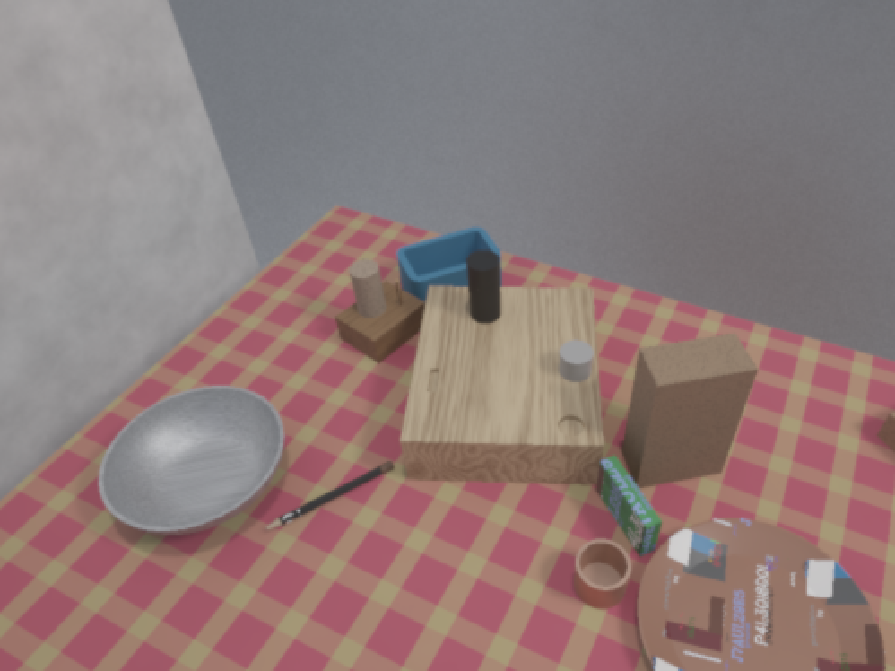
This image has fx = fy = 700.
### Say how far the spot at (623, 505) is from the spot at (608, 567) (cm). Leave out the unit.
5

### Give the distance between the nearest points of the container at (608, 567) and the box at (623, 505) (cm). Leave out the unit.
2

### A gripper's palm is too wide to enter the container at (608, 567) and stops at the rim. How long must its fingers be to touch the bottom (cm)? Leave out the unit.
3

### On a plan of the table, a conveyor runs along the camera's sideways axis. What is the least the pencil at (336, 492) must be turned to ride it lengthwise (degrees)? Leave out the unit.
30

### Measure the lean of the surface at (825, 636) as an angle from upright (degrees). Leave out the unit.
90

